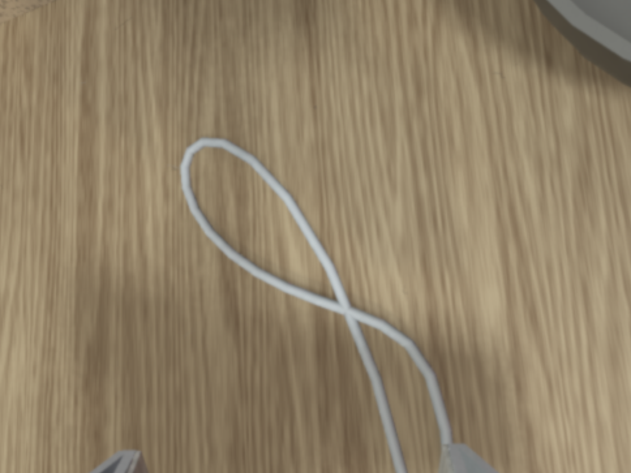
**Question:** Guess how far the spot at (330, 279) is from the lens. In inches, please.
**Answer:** 6.3 inches.

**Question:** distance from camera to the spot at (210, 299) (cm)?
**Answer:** 18.0 centimetres.

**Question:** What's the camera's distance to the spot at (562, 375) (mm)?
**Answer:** 133 millimetres.

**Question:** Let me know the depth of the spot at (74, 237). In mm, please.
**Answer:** 209 millimetres.

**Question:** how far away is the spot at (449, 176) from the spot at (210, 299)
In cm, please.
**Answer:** 9.3 centimetres.

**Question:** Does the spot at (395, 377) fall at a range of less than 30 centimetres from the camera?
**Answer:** Yes.

